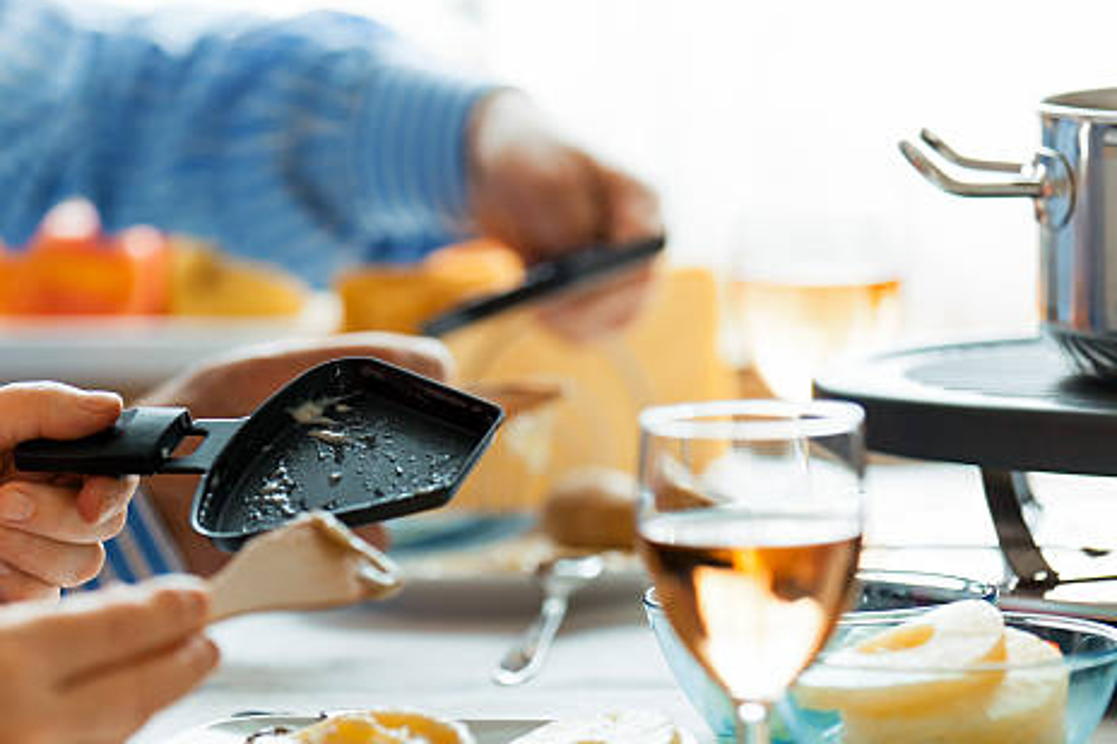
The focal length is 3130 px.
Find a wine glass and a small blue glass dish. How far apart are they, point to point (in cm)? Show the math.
Wine glass: pixel (749, 593), depth: about 105.2 cm
Small blue glass dish: pixel (865, 605), depth: about 130.7 cm
Offset across the image: about 7.6 cm
Depth offset = 130.7 - 105.2 = 25.5 cm
Straight-line distance = sqrt(offset across the image^2 + depth offset^2) = sqrt(7.6^2 + 25.5^2) = 26.6 cm
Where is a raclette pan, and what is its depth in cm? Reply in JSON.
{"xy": [299, 451], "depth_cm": 125.8}
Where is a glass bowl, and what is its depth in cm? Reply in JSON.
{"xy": [952, 711], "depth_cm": 112.9}
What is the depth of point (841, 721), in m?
1.137
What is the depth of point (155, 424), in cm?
123.0
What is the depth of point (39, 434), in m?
1.272
